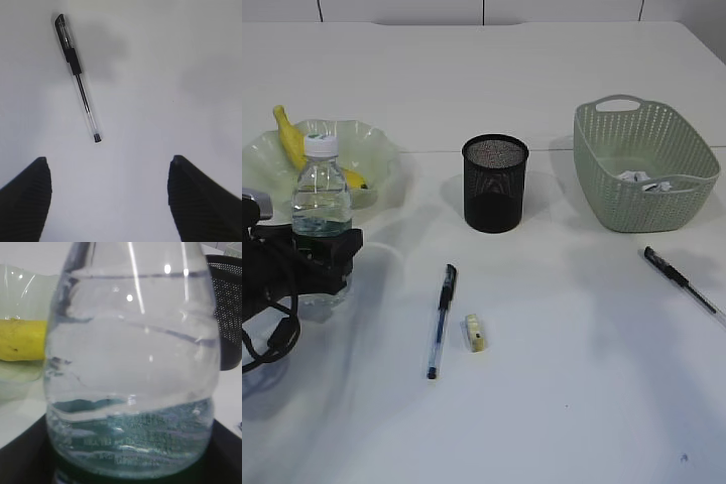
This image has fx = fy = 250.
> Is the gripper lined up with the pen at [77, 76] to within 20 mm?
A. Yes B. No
B.
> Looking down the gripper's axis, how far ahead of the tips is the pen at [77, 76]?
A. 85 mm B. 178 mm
B.
